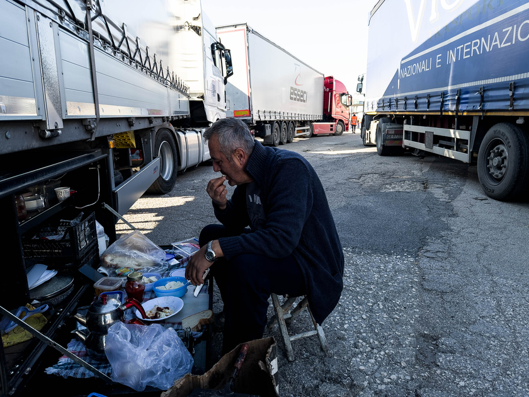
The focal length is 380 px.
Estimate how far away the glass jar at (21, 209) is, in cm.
219.7
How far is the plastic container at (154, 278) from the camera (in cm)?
292.0
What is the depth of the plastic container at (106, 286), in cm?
260.4
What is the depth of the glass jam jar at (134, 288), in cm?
254.9
